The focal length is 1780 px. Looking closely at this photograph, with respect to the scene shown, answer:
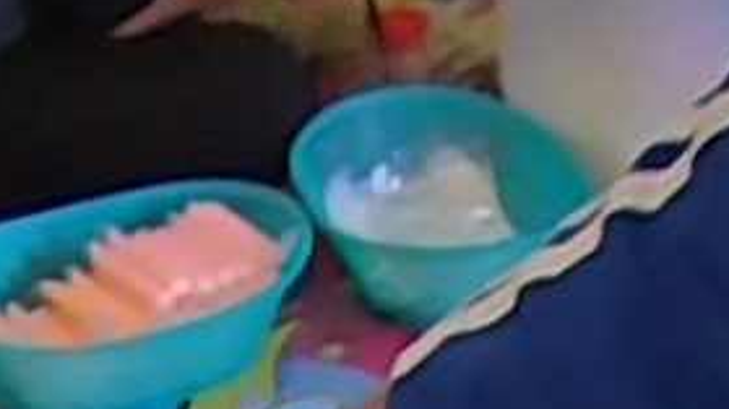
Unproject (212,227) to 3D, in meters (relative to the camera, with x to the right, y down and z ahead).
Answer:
(-0.128, 0.020, 1.501)

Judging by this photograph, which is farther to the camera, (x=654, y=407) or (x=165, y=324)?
(x=165, y=324)

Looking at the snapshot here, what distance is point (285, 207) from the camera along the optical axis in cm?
152.8

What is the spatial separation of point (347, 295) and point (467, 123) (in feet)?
0.802

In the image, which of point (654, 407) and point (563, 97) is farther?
point (563, 97)

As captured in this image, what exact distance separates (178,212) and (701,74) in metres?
0.474

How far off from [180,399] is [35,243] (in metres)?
0.189

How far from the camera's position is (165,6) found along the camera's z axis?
69.06 inches

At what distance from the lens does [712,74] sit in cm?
157.1

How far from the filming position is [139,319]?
53.70 inches

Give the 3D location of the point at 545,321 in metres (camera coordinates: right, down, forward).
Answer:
(0.040, 0.026, 0.405)

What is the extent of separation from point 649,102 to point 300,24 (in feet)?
2.084

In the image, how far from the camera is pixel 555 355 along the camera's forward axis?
392 mm

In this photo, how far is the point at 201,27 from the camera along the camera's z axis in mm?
1906

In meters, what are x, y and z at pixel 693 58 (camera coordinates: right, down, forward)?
(0.290, -0.129, 1.594)

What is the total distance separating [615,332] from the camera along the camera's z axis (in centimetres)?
37.7

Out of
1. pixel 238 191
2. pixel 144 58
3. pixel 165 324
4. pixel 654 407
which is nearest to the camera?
pixel 654 407

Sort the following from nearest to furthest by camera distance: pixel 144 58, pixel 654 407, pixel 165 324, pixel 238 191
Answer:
pixel 654 407
pixel 165 324
pixel 238 191
pixel 144 58

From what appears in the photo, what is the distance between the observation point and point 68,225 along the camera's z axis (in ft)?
4.933

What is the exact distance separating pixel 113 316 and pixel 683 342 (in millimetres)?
1016

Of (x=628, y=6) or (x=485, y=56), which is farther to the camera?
(x=485, y=56)

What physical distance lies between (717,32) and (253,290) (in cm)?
47.1

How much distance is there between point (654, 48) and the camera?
1.609 meters
